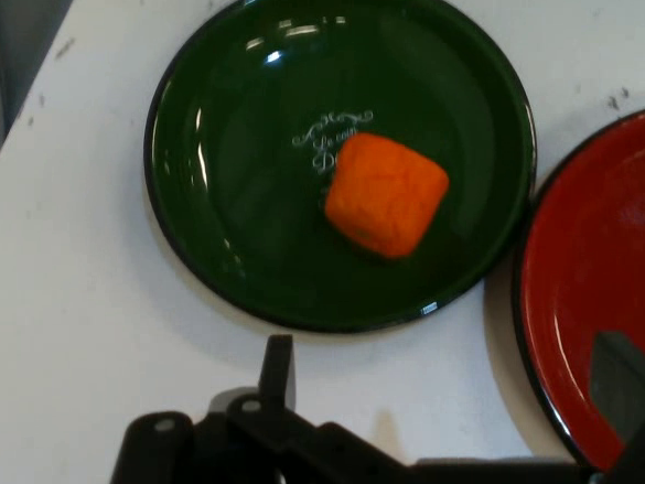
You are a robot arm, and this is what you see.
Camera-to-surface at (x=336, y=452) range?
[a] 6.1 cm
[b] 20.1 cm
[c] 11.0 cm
[c] 11.0 cm
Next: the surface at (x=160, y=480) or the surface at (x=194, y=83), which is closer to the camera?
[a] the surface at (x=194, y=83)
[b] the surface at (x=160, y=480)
[b] the surface at (x=160, y=480)
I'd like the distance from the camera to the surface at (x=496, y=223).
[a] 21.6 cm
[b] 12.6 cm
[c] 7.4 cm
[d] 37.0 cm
[d] 37.0 cm
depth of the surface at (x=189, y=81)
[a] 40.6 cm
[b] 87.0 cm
[a] 40.6 cm
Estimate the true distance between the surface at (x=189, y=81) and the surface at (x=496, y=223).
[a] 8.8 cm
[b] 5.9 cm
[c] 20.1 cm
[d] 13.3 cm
[c] 20.1 cm
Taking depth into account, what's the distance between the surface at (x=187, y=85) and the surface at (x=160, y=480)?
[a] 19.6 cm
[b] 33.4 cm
[b] 33.4 cm
